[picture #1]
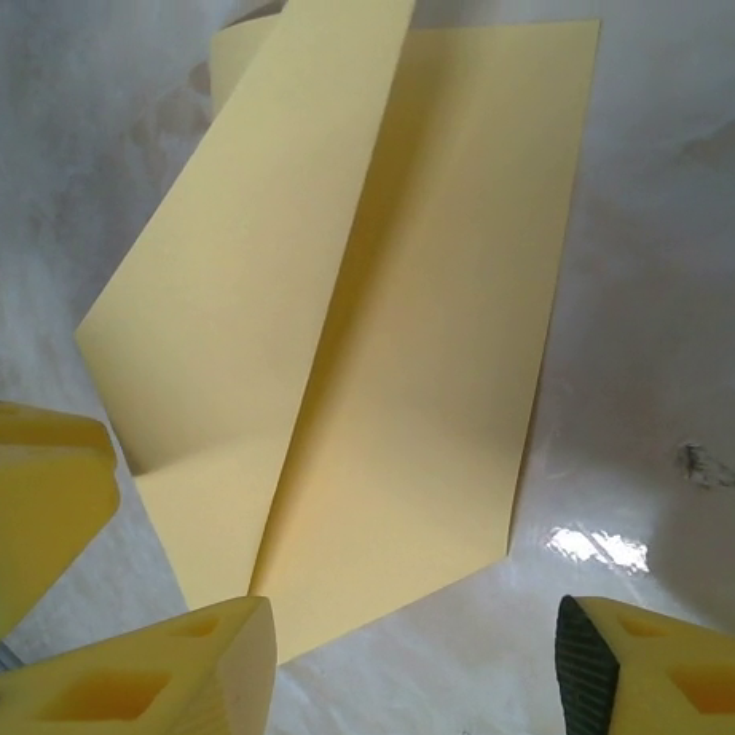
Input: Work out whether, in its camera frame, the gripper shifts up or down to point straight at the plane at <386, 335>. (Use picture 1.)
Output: up
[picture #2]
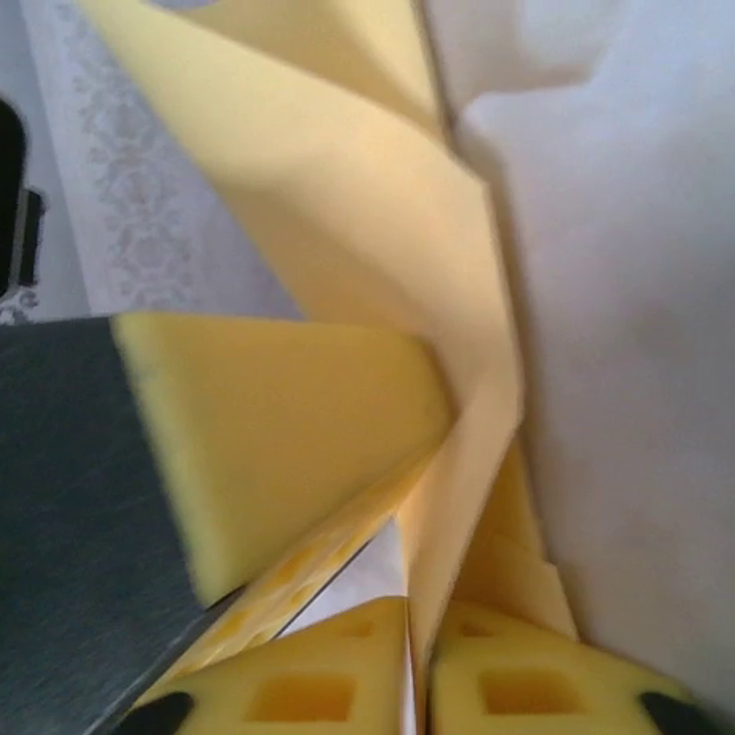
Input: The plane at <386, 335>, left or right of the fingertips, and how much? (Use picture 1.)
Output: left: 0.7 centimeters
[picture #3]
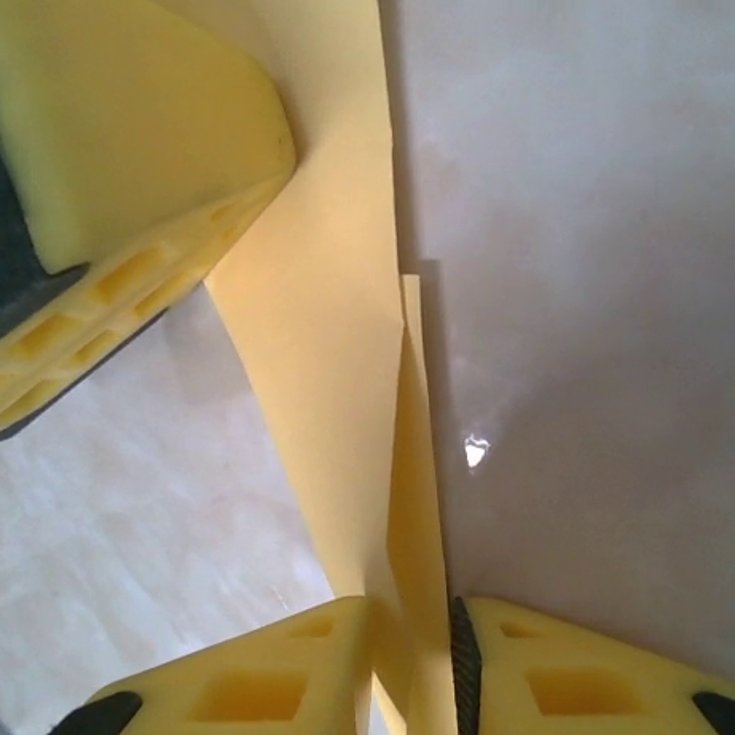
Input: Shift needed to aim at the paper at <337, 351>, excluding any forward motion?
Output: left: 1.2 centimeters and up: 3.7 centimeters
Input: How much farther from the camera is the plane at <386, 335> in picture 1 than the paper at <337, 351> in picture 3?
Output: 3.7 centimeters
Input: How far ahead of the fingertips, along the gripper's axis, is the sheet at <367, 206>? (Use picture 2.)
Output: 2.2 centimeters
